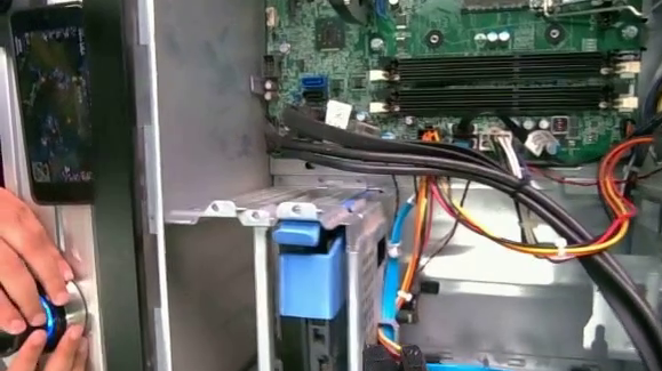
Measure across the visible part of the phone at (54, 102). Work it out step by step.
Actual size ≈ 16.7 cm
Edge pixels: (45, 6), (64, 203)
Size in pixels = √((64 − 45)² + (203 − 6)²) = 198 px
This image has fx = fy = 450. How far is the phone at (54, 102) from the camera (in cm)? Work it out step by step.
Depth = focal length × actual size ÷ size in pixels = 450 × 16.7 ÷ 198 = 38.0 cm
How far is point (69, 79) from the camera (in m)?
0.38
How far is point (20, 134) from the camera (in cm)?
39.7
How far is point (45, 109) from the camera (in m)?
0.39
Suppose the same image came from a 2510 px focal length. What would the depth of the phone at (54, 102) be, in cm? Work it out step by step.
Depth = focal length × actual size ÷ size in pixels = 2510 × 16.7 ÷ 198 = 211.7 cm
